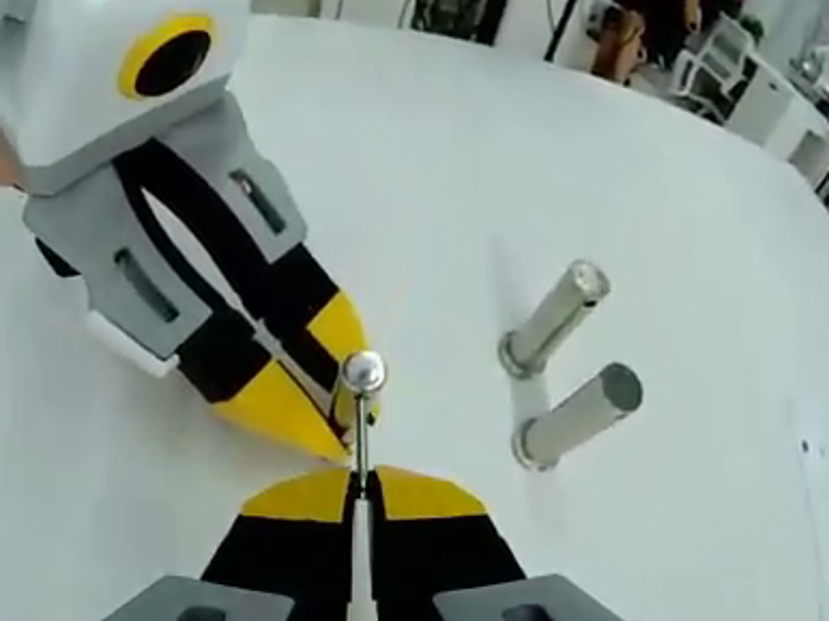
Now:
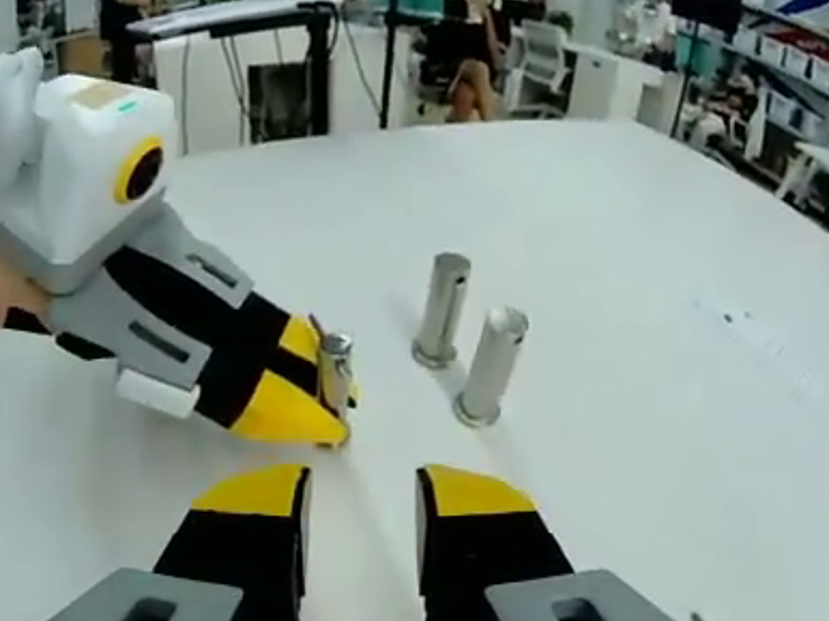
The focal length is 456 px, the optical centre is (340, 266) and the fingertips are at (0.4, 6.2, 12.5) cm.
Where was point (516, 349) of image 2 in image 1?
[615, 421]
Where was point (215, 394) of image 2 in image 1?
[204, 368]
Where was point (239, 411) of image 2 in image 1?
[231, 393]
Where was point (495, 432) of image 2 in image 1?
[544, 481]
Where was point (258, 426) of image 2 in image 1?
[252, 417]
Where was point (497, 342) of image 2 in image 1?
[599, 406]
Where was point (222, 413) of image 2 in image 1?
[211, 389]
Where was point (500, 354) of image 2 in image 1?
[596, 416]
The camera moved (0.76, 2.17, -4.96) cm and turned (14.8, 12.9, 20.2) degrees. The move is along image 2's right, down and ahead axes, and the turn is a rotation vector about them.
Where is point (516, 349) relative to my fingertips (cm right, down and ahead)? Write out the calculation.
In image 1: (615, 421)
Lens distortion: noticeable, but triangulation still works here
Corrected for the turn = (615, 421) rotated by (-14.8, -12.9, -20.2) degrees = (564, 447)
Parallax in y = 447 - 349 = 98 px
Pixels from centre = 447 - 266 = 181 px
Depth = (focal length * move down - pixels from centre * move ahead) / parallax = (456 * 2.17 - 181 * (-4.96)) / 98 = (989.52 - (-897.76)) / 98 = 1887.28 / 98 = 19.3 cm
Right of the camera ~ 8.0 cm
Down from the camera ~ 3.7 cm
Offset = (right, down, depth) - fingertips = (8.0, 3.7, 19.3) - (0.4, 6.2, 12.5) = (7.6, -2.5, 6.8) cm
Is that point where the fingertips would close? no
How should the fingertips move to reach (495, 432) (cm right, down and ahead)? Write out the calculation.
In image 1: (544, 481)
Lens distortion: noticeable, but triangulation still works here
Corrected for the turn = (544, 481) rotated by (-14.8, -12.9, -20.2) degrees = (535, 539)
Parallax in y = 539 - 432 = 107 px
Pixels from centre = 539 - 266 = 273 px
Depth = (focal length * move down - pixels from centre * move ahead) / parallax = (456 * 2.17 - 273 * (-4.96)) / 107 = (989.52 - (-1354.08)) / 107 = 2343.6 / 107 = 21.9 cm
Right of the camera ~ 8.1 cm
Down from the camera ~ 8.8 cm
Offset = (right, down, depth) - fingertips = (8.1, 8.8, 21.9) - (0.4, 6.2, 12.5) = (7.7, 2.6, 9.4) cm
Is that point where the fingertips would close? no
